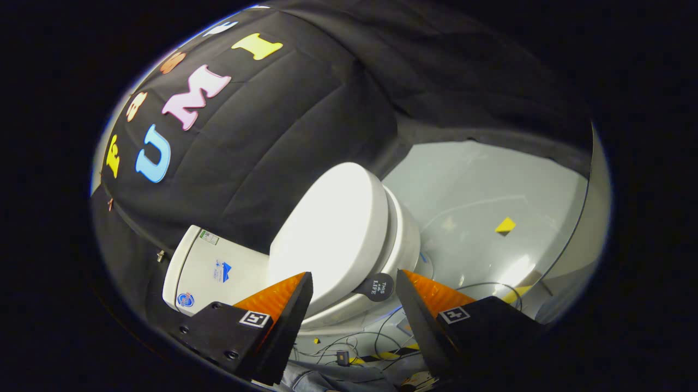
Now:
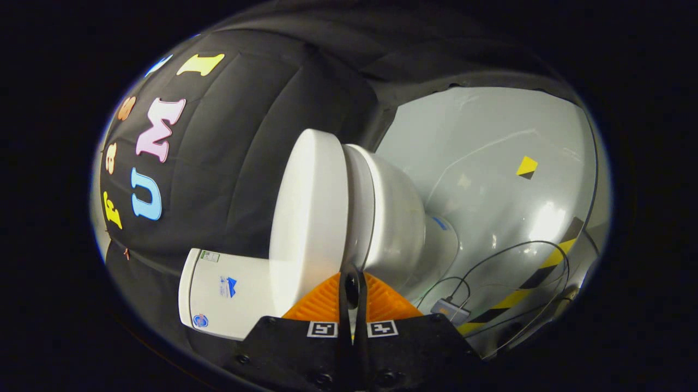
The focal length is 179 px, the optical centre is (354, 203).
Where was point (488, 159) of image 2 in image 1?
[475, 212]
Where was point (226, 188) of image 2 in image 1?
[236, 176]
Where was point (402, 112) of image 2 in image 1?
[415, 151]
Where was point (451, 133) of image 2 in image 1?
[452, 183]
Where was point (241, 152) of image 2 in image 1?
[263, 147]
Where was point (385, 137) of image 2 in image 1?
[394, 170]
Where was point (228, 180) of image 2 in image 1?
[241, 169]
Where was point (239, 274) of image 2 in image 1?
[235, 262]
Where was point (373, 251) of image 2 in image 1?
[387, 264]
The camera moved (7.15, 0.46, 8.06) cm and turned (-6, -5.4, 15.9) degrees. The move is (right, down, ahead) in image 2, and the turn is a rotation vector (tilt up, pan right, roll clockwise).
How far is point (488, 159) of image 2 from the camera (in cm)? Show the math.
Same point in image 1: (475, 212)
Lens distortion: too large to triangulate
Depth ≈ 36.5 cm
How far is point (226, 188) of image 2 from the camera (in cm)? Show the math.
Same point in image 1: (236, 176)
Lens distortion: too large to triangulate
Depth ≈ 69.1 cm
